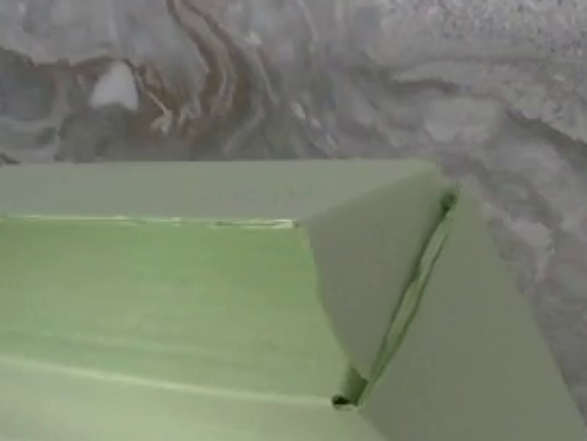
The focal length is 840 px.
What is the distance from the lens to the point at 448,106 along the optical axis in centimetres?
25.5

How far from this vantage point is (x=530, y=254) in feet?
0.757

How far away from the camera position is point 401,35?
269 millimetres

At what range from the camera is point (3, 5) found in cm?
36.0

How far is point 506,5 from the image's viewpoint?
0.836ft

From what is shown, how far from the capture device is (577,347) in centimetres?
21.8

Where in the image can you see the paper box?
(147, 347)

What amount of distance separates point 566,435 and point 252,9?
189 mm

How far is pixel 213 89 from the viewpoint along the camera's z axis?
29.9 centimetres

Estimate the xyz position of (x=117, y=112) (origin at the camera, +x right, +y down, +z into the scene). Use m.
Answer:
(-0.062, -0.038, 0.316)

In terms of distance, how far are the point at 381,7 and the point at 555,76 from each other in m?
0.064

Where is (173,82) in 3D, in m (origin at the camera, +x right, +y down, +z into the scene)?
(-0.041, -0.048, 0.308)

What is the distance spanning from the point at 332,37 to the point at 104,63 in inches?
3.66

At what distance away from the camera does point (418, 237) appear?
11.6 centimetres
